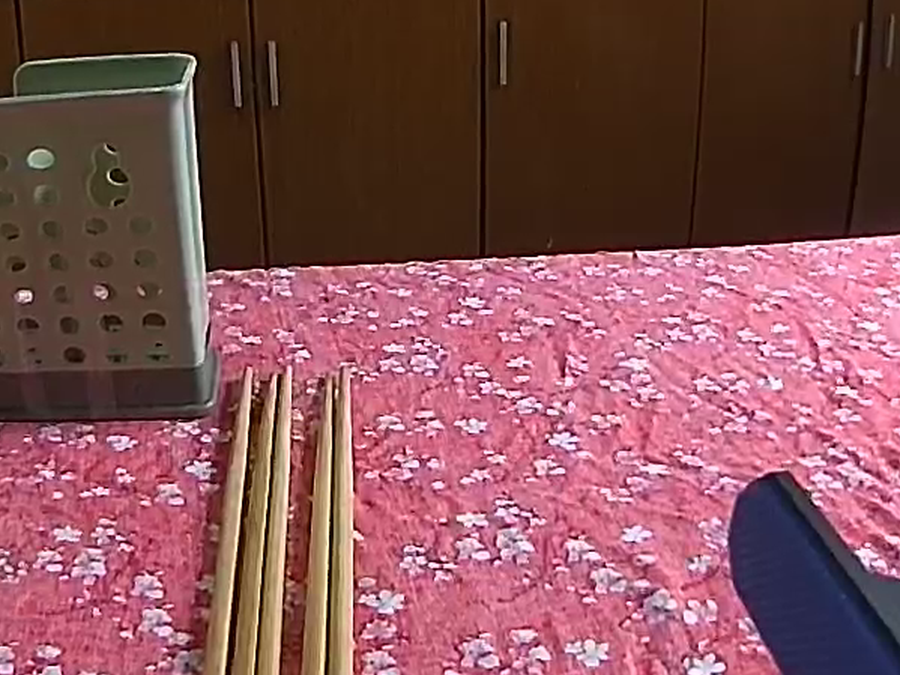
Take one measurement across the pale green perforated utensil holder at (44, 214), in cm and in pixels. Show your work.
Actual size ~ 15.6 cm
Edge pixels: (27, 61), (53, 417)
Size in the image = sqrt((53 - 27)**2 + (417 - 61)**2) = 357 px
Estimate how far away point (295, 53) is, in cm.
148.4
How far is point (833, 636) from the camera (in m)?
0.078
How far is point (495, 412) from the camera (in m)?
0.387
